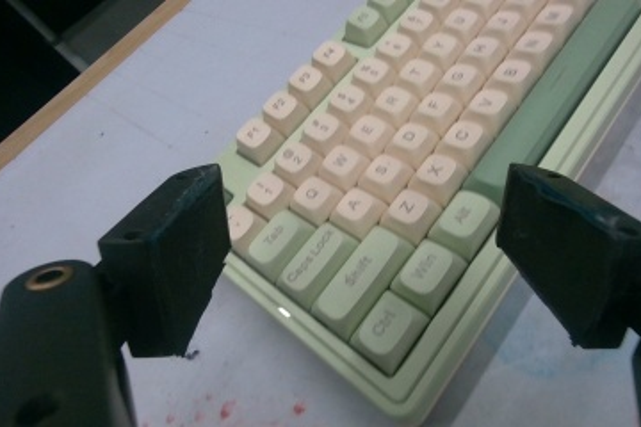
Q1. the Ctrl key at (394, 324) how wide
In m, please. Digits only.
A1. 0.017

Q2. Estimate the real-world distance between the Ctrl key at (394, 324) and the keyboard at (454, 88). In m, please. Digits only.
A2. 0.104

Q3. How far does the camera sit from the Ctrl key at (394, 324) in m? Digits only.
A3. 0.123

